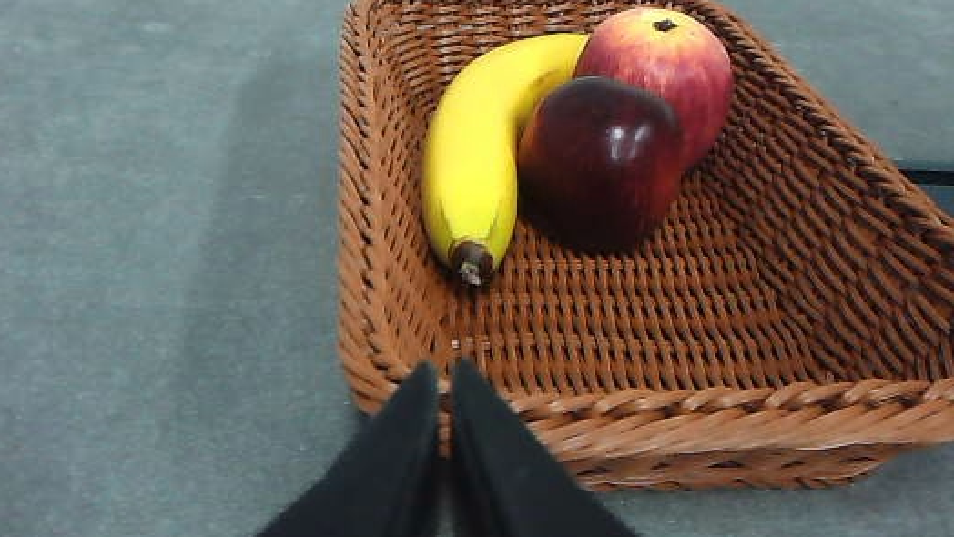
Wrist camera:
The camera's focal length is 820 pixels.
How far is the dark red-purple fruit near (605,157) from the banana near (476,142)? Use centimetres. ~5.1 cm
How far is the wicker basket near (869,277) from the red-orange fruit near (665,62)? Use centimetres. ~11.4 cm
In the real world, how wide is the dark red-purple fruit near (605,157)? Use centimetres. About 5.9 cm, judging by the image.
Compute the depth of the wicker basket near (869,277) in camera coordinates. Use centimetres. Maybe 27.6 cm.
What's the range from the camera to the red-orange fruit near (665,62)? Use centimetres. Looks like 33.7 cm.
